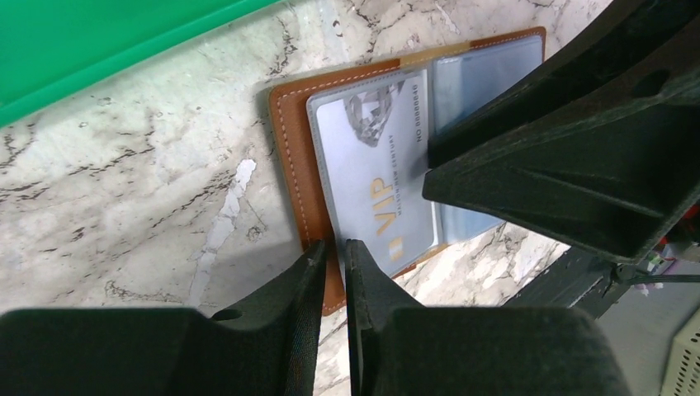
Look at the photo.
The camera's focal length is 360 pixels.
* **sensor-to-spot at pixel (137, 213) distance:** 11.4 cm.
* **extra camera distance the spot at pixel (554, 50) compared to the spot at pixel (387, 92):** 5.8 cm.
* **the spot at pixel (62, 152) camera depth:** 10.0 cm.
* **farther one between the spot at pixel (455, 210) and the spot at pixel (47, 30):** The spot at pixel (455, 210).
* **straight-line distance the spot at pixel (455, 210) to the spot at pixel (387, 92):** 7.4 cm.
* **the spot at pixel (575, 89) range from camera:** 13.5 cm.
